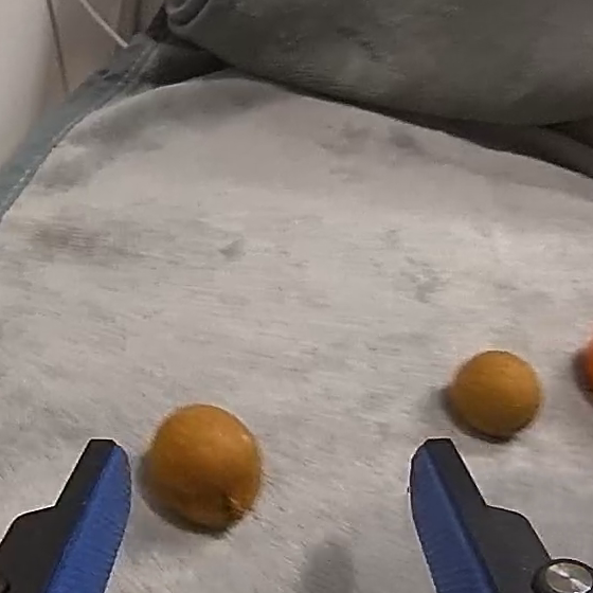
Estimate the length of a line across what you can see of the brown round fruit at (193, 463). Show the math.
Physical size ≈ 2.9 cm
Edge pixels: (149, 441), (259, 496)
Size in the image = √((259 - 149)² + (496 - 441)²) = 123 px
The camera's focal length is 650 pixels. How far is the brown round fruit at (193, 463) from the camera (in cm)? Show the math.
Distance from the camera = focal length · physical size / size in the image = 650 · 2.9 / 123 = 15.3 cm
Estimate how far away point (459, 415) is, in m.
0.19
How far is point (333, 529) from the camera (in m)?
0.16
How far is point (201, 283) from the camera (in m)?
0.21
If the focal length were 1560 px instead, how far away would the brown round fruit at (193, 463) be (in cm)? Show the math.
Distance from the camera = focal length · physical size / size in the image = 1560 · 2.9 / 123 = 36.8 cm
